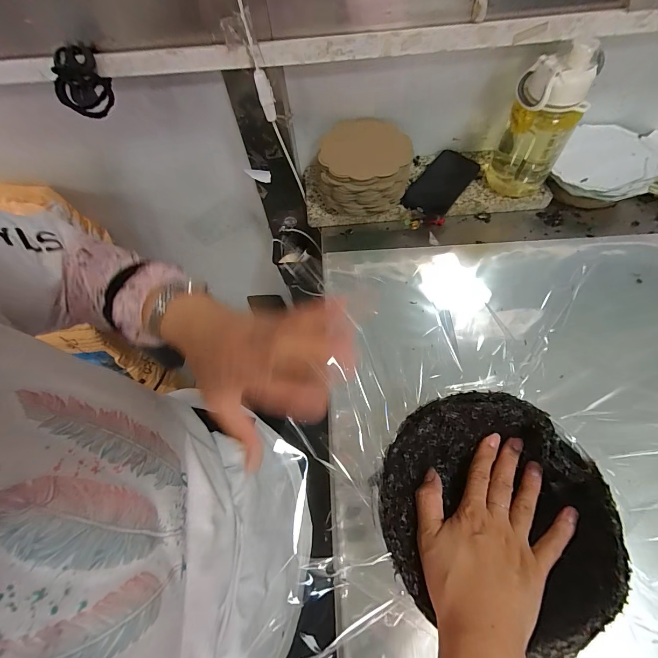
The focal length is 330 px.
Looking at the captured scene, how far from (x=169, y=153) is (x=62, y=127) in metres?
0.148

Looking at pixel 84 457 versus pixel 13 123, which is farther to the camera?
pixel 13 123

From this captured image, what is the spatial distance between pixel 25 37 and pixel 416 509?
0.669 meters

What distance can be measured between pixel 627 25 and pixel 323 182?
0.419m

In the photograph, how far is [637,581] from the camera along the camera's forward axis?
0.262 meters

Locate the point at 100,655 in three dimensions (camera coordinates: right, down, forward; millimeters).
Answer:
(-114, 164, 172)

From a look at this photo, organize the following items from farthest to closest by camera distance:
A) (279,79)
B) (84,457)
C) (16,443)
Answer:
1. (279,79)
2. (84,457)
3. (16,443)

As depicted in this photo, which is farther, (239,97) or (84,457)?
(239,97)

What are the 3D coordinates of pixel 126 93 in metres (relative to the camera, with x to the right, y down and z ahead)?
(-0.289, -0.337, 0.485)

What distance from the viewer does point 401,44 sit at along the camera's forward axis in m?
0.405

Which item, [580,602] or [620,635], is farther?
[620,635]

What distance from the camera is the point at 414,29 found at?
1.331 feet

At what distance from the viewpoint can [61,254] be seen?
32.1 cm

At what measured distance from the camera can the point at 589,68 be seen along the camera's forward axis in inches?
16.08

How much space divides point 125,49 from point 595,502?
69.0 centimetres

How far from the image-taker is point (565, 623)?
0.239 m

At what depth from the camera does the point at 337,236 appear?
1.916 feet

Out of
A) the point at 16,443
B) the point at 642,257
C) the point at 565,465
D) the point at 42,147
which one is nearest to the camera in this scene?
the point at 16,443

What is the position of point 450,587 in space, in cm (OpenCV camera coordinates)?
(9.0, 18.9, 24.4)

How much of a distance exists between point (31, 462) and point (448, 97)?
2.185 feet

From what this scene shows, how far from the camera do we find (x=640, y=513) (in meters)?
0.280

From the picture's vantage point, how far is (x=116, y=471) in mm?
221

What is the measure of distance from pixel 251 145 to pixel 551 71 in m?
0.417
